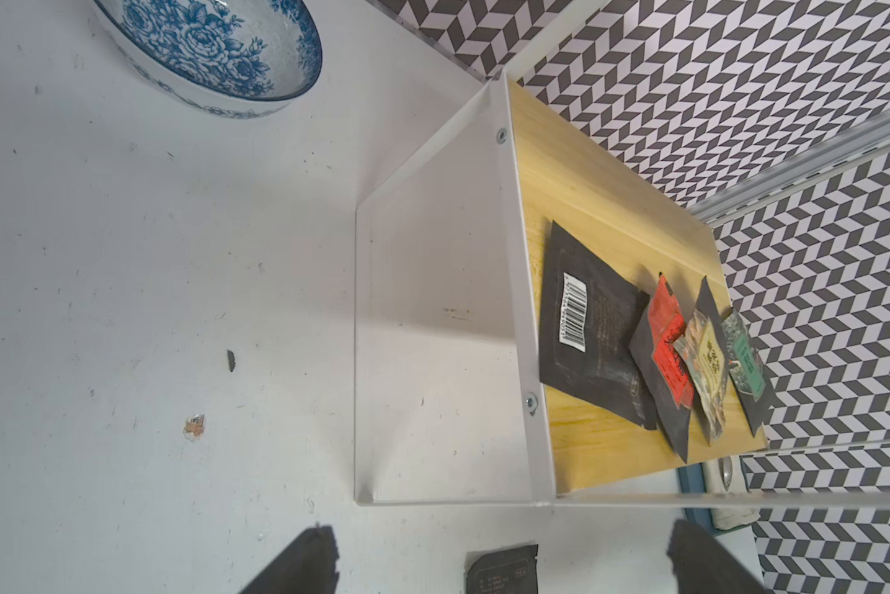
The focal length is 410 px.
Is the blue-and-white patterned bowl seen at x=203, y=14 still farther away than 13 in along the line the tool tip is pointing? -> Nope.
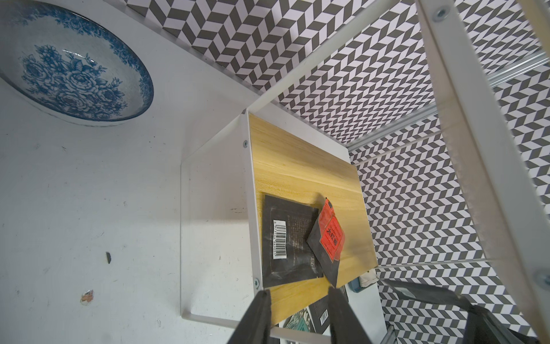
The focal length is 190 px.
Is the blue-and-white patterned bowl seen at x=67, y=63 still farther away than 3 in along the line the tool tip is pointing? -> Yep.
